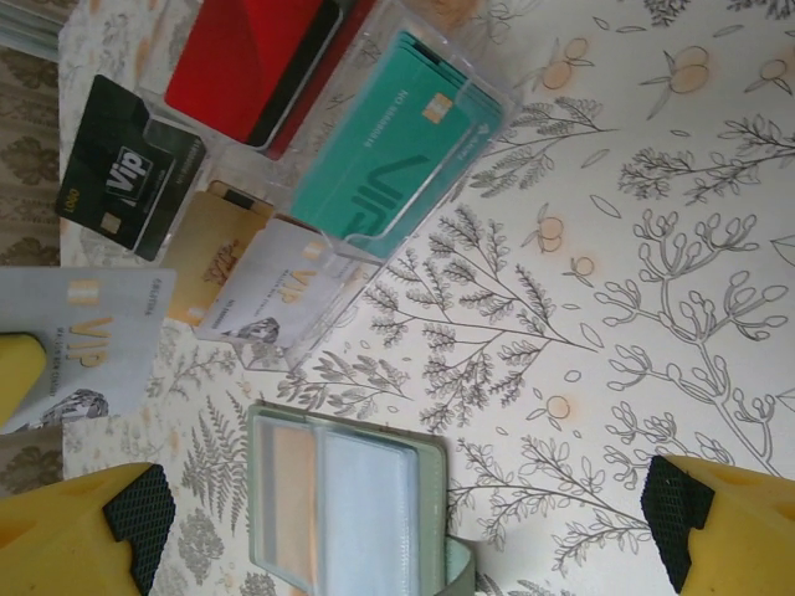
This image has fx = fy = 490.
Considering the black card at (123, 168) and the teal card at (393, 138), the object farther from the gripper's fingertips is the black card.
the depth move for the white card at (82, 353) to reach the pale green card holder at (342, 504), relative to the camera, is farther
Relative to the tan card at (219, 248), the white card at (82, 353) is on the left in the image.
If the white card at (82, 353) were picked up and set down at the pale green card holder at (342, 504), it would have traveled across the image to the right.
